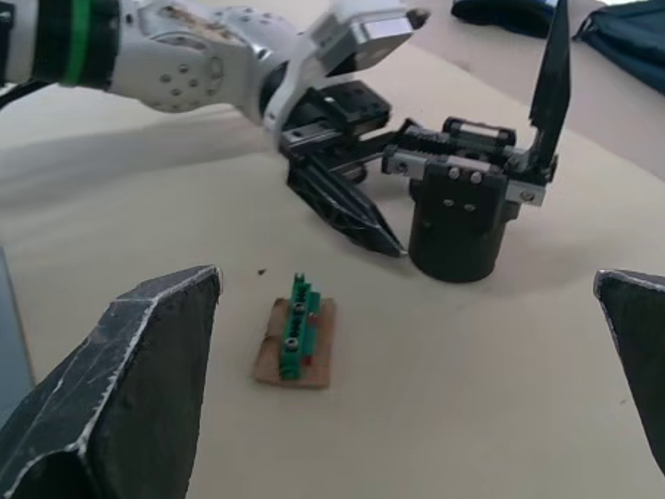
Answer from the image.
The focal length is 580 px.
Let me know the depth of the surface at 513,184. 265 mm.
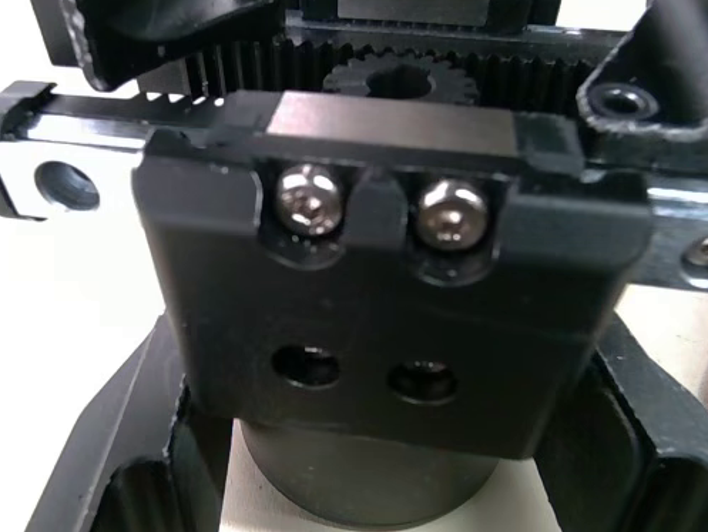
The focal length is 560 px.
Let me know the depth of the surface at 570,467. 73 mm.
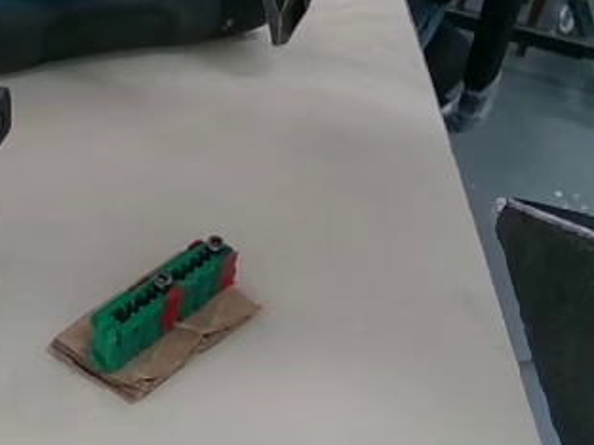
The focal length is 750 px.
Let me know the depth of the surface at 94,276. 217 mm.
